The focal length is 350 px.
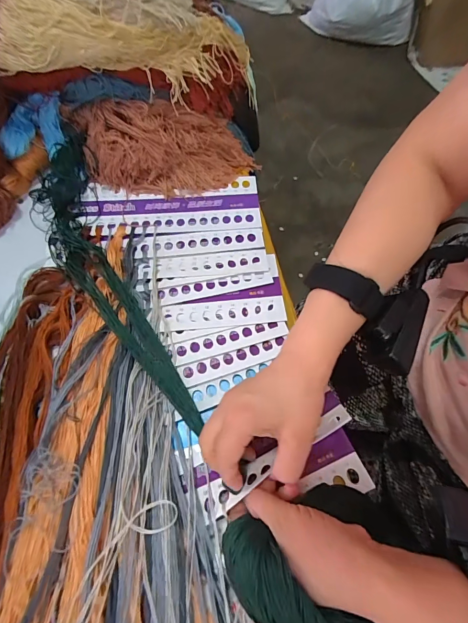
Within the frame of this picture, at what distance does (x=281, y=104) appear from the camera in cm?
128.6

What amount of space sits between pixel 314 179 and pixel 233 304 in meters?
0.99

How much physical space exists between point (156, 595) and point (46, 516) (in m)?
0.10

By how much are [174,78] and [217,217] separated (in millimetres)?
152

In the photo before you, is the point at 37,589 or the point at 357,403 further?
the point at 357,403

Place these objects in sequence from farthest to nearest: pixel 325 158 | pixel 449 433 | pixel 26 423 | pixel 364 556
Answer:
pixel 325 158
pixel 449 433
pixel 26 423
pixel 364 556

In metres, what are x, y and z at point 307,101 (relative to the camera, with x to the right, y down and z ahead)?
(0.270, -0.771, 1.293)

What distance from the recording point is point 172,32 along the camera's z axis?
13.65 inches

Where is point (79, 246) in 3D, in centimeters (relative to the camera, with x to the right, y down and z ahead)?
(-16.7, -7.0, 37.4)

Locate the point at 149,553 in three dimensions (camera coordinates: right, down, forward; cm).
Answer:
(-6.3, 18.1, 26.4)

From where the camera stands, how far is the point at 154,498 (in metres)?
0.28

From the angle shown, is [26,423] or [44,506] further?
[26,423]

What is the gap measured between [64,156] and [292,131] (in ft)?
3.46

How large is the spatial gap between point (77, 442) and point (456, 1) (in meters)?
1.80

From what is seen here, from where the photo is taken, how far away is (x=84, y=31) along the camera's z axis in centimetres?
32.1

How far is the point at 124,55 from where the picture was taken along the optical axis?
0.35 m

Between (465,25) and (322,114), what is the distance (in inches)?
24.68

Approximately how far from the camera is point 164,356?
1.095 feet

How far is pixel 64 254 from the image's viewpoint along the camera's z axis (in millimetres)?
370

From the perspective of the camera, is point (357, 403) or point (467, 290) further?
point (357, 403)

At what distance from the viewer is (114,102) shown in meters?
0.38

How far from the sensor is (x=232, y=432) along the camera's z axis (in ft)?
0.84

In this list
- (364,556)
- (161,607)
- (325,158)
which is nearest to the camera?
(364,556)
